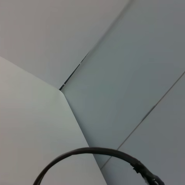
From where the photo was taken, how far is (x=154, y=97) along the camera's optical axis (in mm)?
551

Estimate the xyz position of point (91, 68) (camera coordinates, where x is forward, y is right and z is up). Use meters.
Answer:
(0.801, -0.003, 0.081)

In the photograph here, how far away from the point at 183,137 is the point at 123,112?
185mm

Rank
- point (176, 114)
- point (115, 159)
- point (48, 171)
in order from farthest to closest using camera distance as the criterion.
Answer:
point (115, 159) > point (176, 114) > point (48, 171)

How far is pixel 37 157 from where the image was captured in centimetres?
43.7

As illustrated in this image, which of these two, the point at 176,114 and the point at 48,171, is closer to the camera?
the point at 48,171

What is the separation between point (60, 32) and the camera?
0.770 metres

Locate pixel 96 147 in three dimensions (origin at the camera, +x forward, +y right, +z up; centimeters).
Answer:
(57.4, 0.9, -13.4)

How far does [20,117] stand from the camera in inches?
20.31

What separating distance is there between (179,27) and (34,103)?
420 mm

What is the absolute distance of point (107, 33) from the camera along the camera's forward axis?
0.825m

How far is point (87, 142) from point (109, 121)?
0.090 m

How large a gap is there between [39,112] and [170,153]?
329 mm

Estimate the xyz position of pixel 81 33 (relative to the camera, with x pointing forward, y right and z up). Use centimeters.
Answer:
(79.6, -3.8, 19.9)

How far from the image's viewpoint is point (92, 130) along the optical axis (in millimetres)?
661

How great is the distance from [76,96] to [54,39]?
0.201 meters

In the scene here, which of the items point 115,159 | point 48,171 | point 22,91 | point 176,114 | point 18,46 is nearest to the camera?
point 48,171

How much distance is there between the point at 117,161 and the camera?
0.550 meters

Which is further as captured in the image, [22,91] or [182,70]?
[22,91]

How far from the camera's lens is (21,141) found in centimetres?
44.5

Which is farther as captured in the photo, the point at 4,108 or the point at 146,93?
the point at 146,93

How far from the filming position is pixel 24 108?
1.838 ft

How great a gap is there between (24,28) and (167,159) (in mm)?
551
